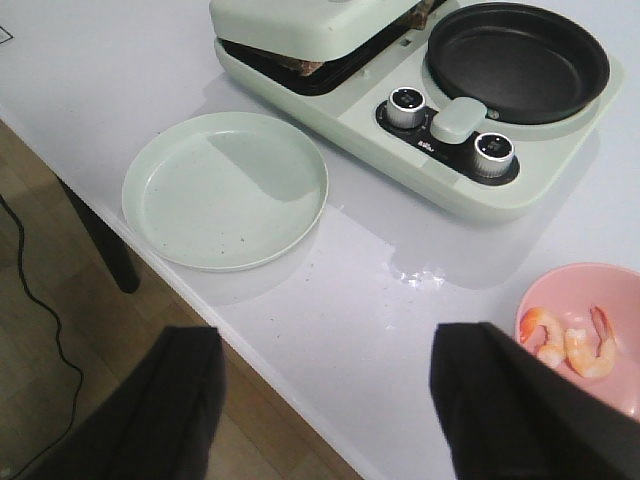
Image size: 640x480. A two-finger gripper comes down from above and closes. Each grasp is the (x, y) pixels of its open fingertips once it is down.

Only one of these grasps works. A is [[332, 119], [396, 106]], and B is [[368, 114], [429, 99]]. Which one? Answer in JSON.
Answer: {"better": "B", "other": "finger_hits_object"}

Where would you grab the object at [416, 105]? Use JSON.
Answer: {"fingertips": [[382, 102], [427, 127]]}

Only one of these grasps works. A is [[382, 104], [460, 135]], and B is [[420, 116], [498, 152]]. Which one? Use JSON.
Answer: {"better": "B", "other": "finger_hits_object"}

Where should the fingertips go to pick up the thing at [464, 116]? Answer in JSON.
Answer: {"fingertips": [[425, 125], [482, 153]]}

